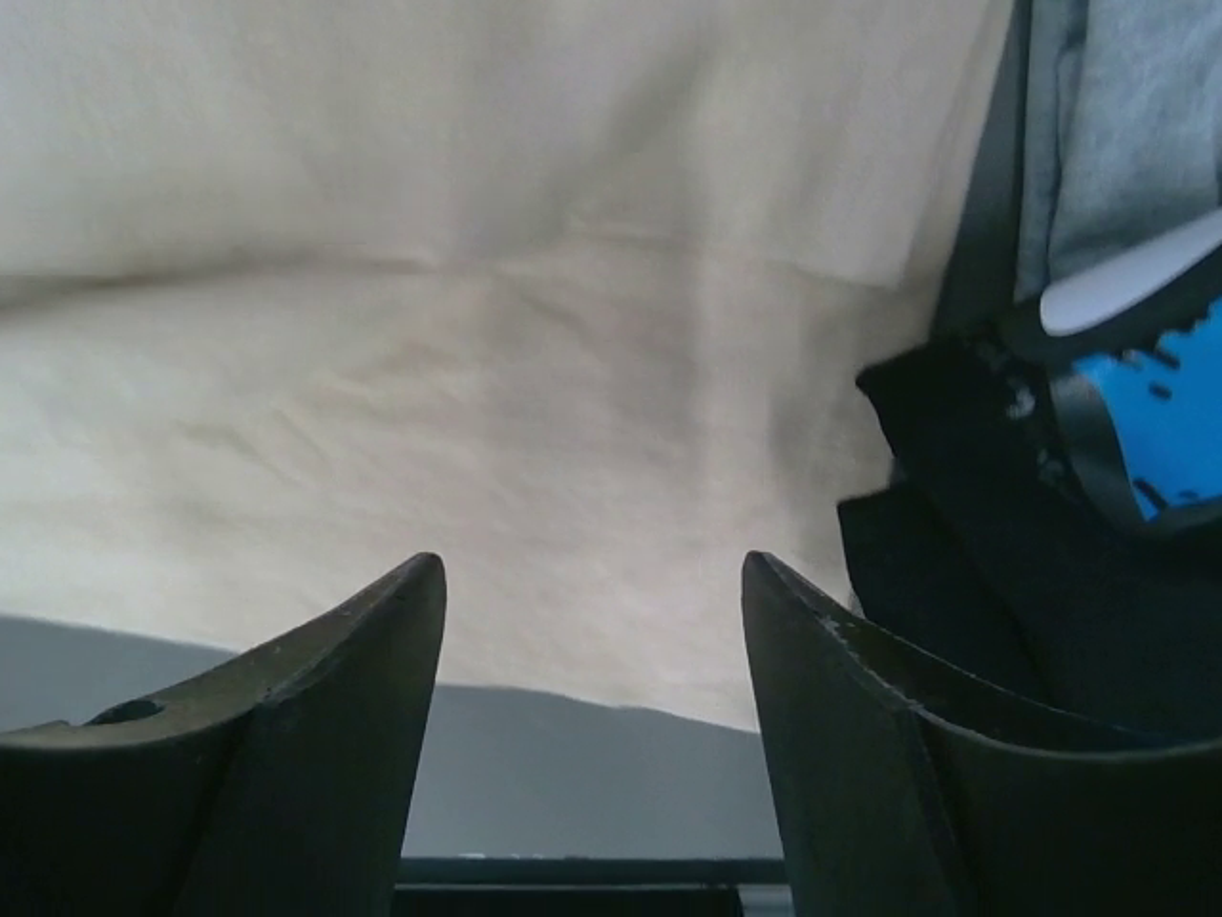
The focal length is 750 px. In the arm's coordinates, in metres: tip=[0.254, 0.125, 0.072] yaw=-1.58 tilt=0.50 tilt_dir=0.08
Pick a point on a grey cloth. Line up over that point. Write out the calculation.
Grey cloth: at (1127, 71)
Spot straight below the gripper: (605, 459)
Offset right in the picture ≈ 0.100 m
Offset up in the picture ≈ 0.092 m
Picture right, in the arm's axes = (cos(yaw), sin(yaw)) = (cos(-1.58), sin(-1.58)) = (-0.009, -1.000)
Picture up, in the arm's axes = (-sin(yaw), cos(yaw)) = (1.000, -0.009)
Move = offset right × picture right + offset up × picture up = 0.100 × (-0.009, -1.000) + 0.092 × (1.000, -0.009) = (0.091, -0.101) m
New position = tip + move = (0.254, 0.125) + (0.091, -0.101) = (0.345, 0.024) m
Length of the move = √(0.091² + (-0.101)²) = 0.136 m
Lined up before moving (within 0.02 m)? 0.136 ≥ 0.02, so no
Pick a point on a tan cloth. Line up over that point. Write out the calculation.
Tan cloth: at (604, 243)
Spot straight below the gripper: (605, 459)
Offset right in the picture ≈ 0.000 m
Offset up in the picture ≈ 0.056 m
Picture right, in the arm's axes = (cos(yaw), sin(yaw)) = (cos(-1.58), sin(-1.58)) = (-0.009, -1.000)
Picture up, in the arm's axes = (-sin(yaw), cos(yaw)) = (1.000, -0.009)
Move = offset right × picture right + offset up × picture up = 0.000 × (-0.009, -1.000) + 0.056 × (1.000, -0.009) = (0.056, -0.001) m
New position = tip + move = (0.254, 0.125) + (0.056, -0.001) = (0.310, 0.124) m
Length of the move = √(0.056² + (-0.001)²) = 0.056 m
Lined up before moving (within 0.02 m)? 0.056 ≥ 0.02, so no
